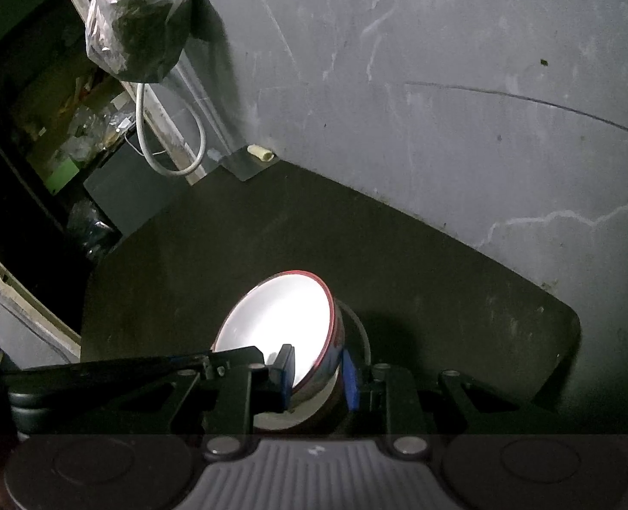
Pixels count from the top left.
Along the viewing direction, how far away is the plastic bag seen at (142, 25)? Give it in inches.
Its depth is about 12.7 in.
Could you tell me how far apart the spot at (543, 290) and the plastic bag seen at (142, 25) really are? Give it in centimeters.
Around 57.9 cm, point to point.
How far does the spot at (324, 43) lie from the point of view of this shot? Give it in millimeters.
The spot at (324, 43) sits about 246 mm away.
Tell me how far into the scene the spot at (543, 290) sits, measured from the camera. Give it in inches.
Estimated at 8.2 in.
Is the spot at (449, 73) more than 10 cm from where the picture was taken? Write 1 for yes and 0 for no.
1
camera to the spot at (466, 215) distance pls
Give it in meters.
It's 0.253 m away.
